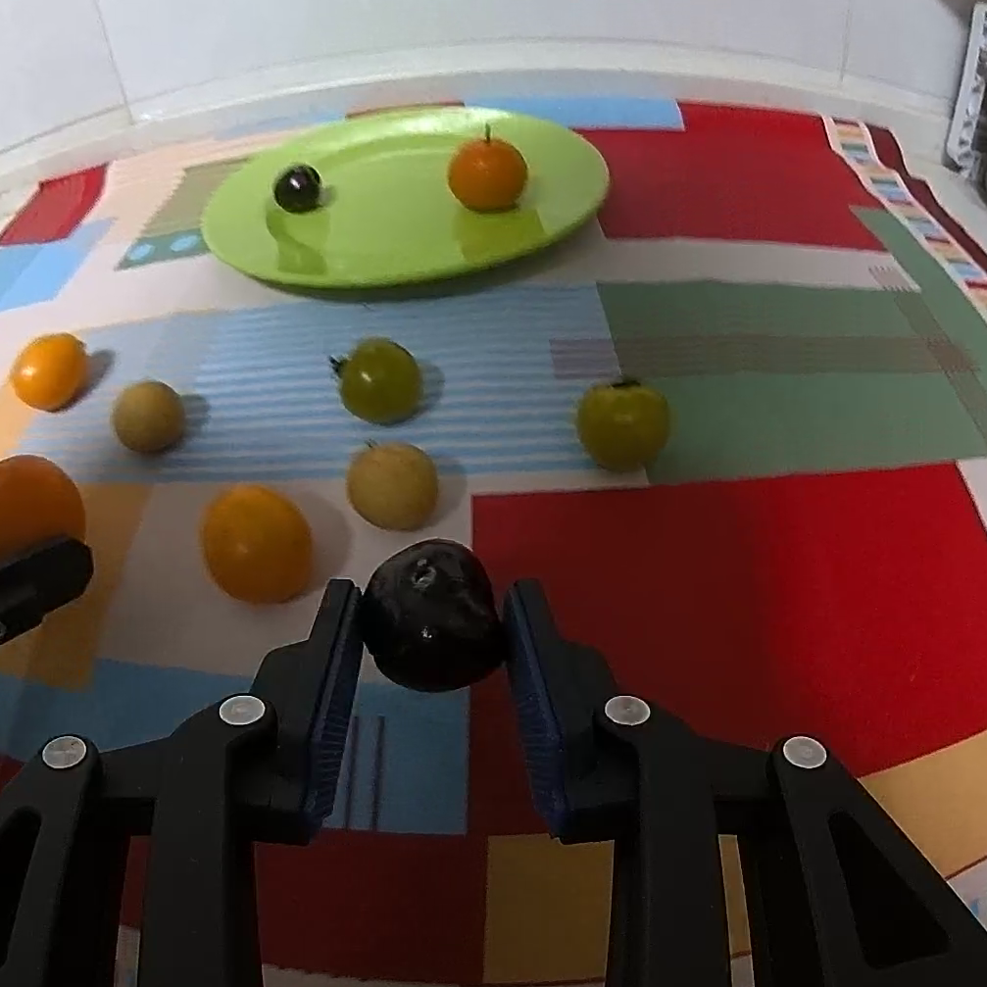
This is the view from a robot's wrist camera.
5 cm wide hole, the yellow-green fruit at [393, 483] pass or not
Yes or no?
yes
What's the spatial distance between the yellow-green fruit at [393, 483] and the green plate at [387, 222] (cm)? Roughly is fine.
approximately 18 cm
